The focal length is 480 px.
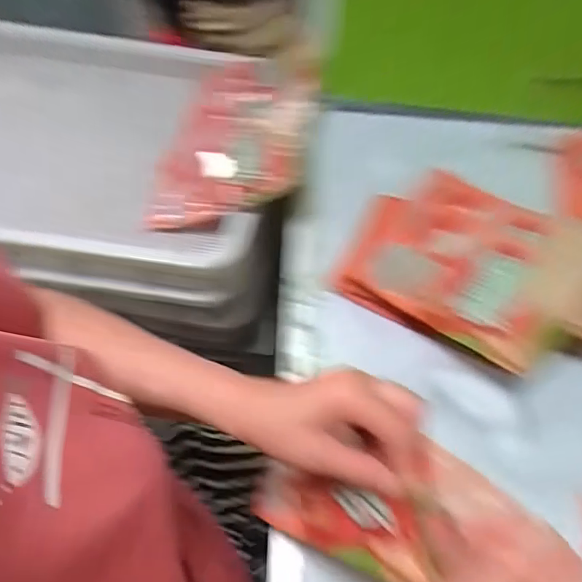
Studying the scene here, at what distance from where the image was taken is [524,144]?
0.703 meters

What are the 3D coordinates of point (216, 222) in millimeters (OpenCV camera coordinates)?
(-97, -84, 633)

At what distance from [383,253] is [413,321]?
0.091 m

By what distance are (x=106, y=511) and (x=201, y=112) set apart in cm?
70.0

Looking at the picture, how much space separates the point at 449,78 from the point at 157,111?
0.515 metres

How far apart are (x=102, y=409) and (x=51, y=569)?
95 millimetres

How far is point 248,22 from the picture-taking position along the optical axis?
1.071 meters

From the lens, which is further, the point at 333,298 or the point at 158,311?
the point at 158,311

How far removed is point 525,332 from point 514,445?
0.119 metres

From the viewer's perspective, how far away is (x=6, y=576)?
0.590 ft

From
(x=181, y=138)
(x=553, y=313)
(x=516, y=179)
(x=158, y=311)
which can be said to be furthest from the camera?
(x=181, y=138)

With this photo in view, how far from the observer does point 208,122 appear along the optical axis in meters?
0.789

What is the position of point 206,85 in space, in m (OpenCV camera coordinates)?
(-0.144, -0.339, 0.865)

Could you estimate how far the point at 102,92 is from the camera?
0.897 m

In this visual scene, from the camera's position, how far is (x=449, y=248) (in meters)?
0.580

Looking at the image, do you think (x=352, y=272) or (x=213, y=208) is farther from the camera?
(x=213, y=208)

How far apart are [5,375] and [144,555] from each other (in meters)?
0.118

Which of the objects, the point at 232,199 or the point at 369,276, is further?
the point at 232,199

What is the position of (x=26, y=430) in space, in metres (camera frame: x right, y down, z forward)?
(-0.131, 0.070, 0.224)

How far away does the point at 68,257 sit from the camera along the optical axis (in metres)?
0.641

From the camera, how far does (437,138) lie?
29.15 inches

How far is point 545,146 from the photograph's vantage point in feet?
2.280

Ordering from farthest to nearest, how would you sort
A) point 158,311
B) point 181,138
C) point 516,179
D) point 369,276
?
point 181,138 → point 516,179 → point 158,311 → point 369,276
